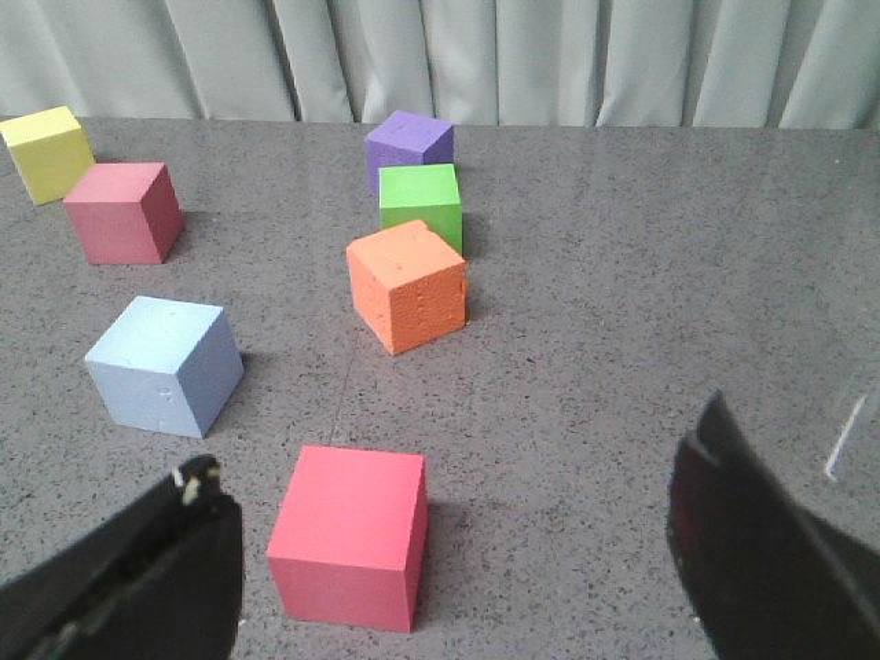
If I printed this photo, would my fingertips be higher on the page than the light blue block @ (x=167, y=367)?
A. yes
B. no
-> B
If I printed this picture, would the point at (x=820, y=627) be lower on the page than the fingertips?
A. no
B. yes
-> B
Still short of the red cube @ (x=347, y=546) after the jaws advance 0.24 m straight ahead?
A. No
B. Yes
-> A
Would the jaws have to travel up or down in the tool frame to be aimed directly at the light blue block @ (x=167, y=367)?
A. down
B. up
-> A
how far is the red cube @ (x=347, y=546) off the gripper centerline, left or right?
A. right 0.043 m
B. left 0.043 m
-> B
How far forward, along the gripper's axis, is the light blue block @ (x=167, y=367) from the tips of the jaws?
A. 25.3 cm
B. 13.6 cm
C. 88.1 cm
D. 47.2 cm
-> A
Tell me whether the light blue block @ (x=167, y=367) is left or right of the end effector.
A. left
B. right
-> A
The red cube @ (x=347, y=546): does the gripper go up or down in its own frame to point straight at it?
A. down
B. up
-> A
